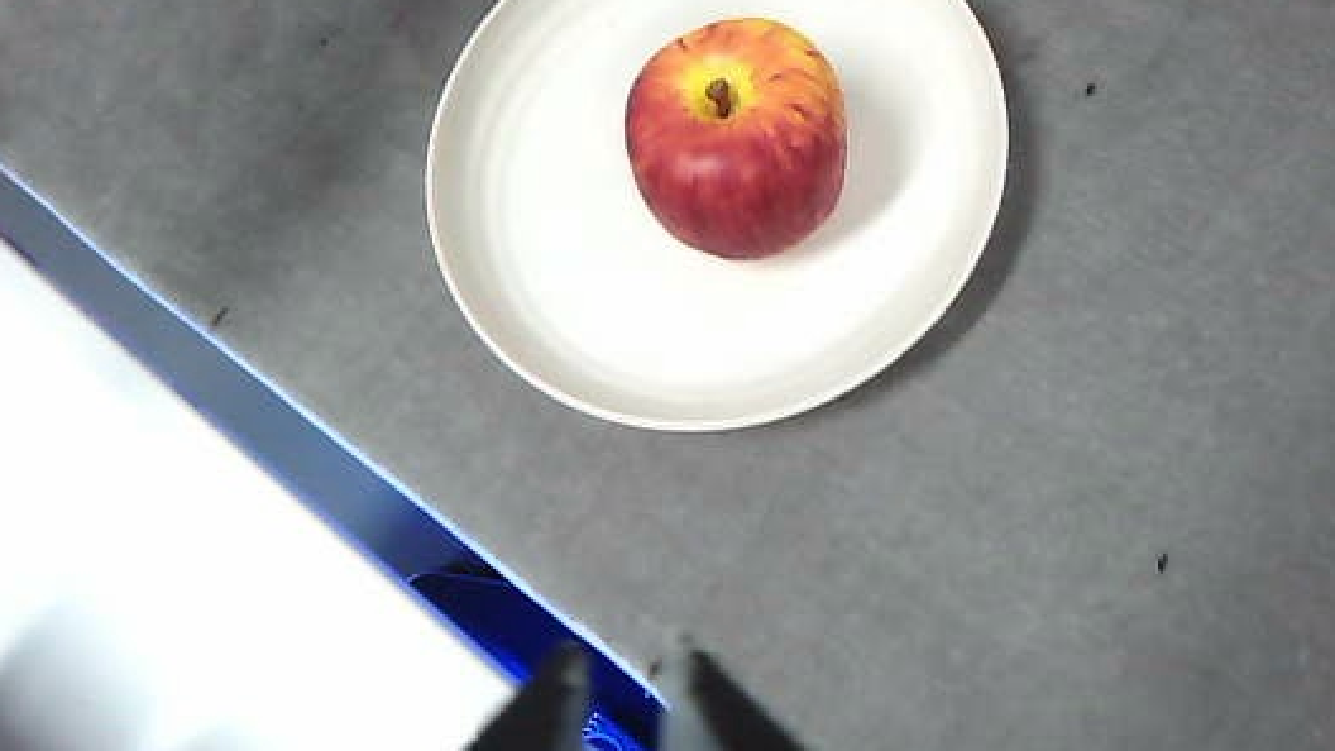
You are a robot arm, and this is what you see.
**Question:** In the real world, how wide is the apple @ (737, 109) in centimeters? Roughly is fine.
**Answer:** roughly 7 cm

**Question:** Please report the distance between the lens and the plate @ (635, 327). (Unit: centimeters) Roughly is fine.
**Answer:** I'd estimate 40 cm.

